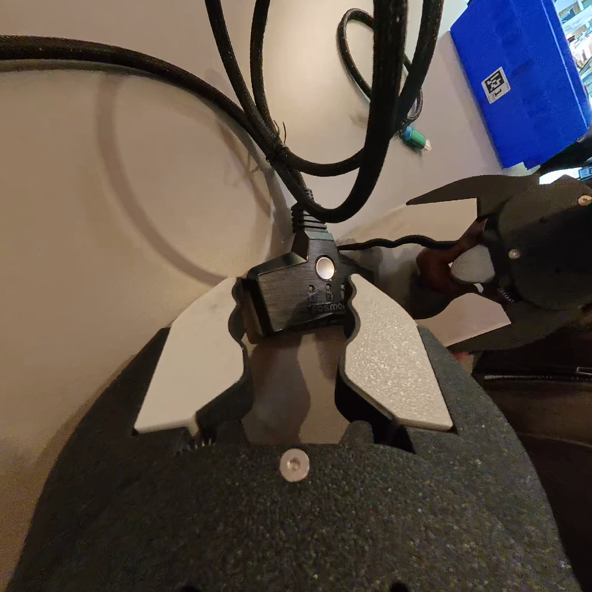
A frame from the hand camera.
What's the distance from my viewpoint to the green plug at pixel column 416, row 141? 11.0 in
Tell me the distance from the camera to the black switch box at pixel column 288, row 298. 5.5 in
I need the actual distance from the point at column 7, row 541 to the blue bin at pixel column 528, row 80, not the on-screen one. 27.6 in
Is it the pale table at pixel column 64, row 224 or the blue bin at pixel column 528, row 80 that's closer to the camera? The pale table
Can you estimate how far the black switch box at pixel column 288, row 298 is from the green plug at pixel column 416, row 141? 10.4 in
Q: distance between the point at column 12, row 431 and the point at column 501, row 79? 27.0 in
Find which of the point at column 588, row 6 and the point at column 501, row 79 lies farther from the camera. The point at column 588, row 6
